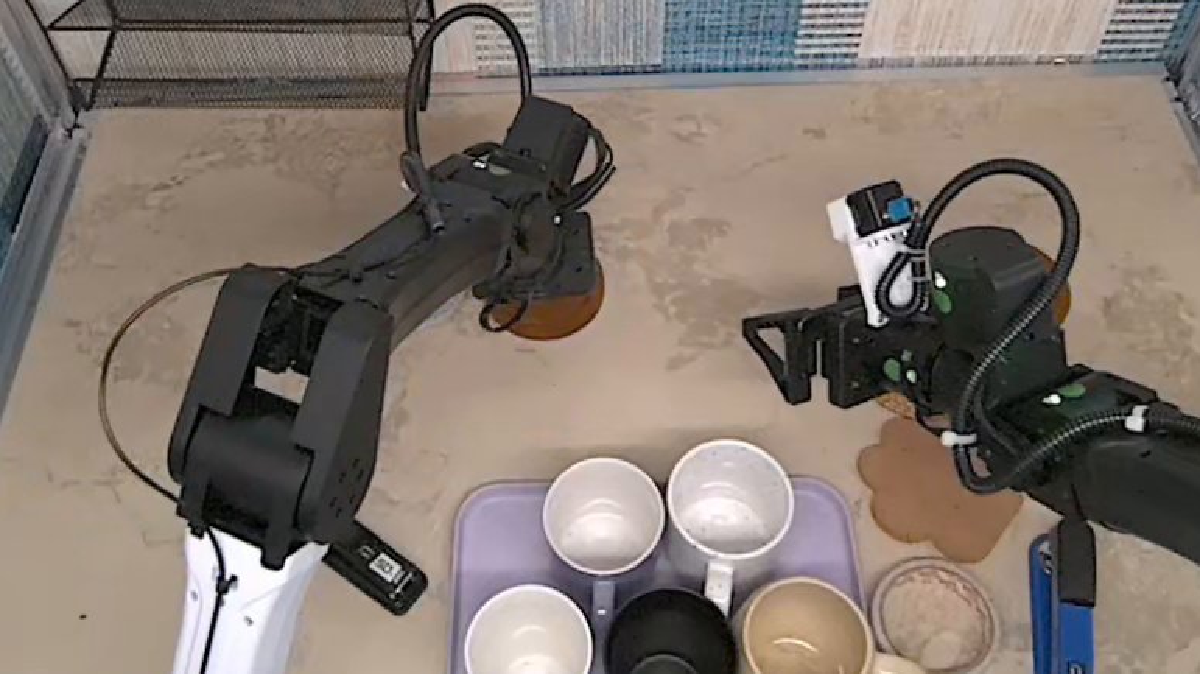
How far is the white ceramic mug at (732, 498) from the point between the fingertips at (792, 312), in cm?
15.4
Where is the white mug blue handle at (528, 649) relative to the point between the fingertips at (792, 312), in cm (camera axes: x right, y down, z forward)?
-19.8, 23.9, -4.5
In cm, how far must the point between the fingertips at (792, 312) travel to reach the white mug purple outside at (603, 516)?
21.1
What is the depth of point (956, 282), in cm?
70.2
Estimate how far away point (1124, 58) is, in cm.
126.1
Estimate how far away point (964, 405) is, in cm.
68.7
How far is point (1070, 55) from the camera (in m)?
1.260
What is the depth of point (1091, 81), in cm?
125.3
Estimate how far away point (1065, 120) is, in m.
1.212
